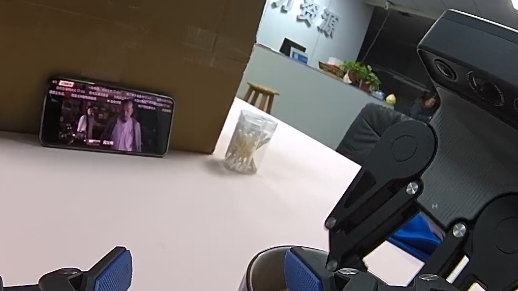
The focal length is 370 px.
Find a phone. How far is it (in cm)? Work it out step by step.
Pixel: (107, 118)
Edge pixels: (102, 151), (111, 85)
Size in the image = sqrt((111 - 102)^2 + (151 - 85)^2) = 67 px
Actual size: about 7.5 cm
Depth = focal length * actual size / size in the image = 370 * 7.5 / 67 = 41.4 cm
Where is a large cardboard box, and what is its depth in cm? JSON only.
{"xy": [82, 42], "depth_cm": 36.5}
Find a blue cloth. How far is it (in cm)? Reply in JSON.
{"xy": [419, 239], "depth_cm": 42.6}
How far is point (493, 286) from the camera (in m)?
0.130
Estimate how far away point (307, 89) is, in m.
3.465
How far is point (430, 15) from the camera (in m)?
4.451
